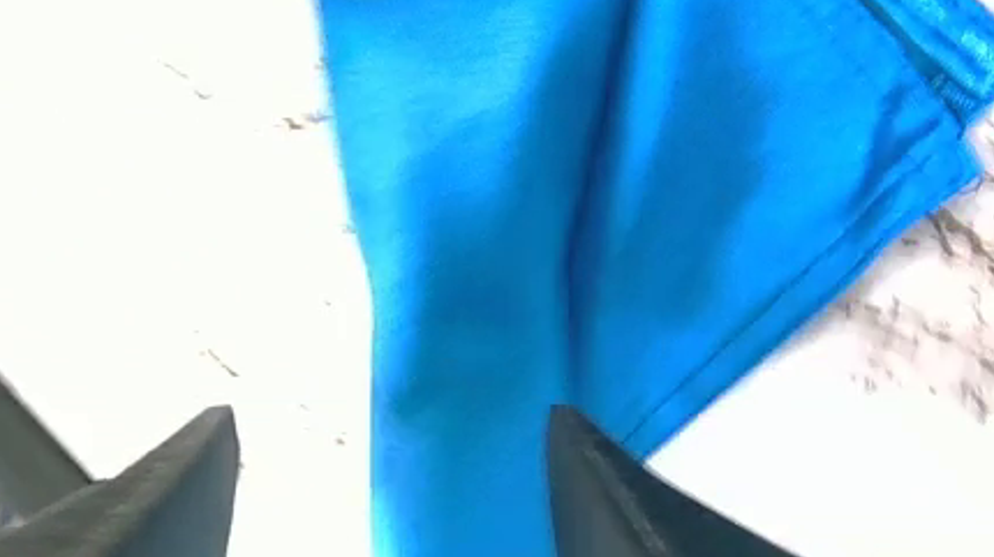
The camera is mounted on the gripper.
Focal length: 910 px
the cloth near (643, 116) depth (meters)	0.164
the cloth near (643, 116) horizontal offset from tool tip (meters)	right by 0.046
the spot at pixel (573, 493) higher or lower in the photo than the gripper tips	lower
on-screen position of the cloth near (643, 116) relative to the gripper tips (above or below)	above
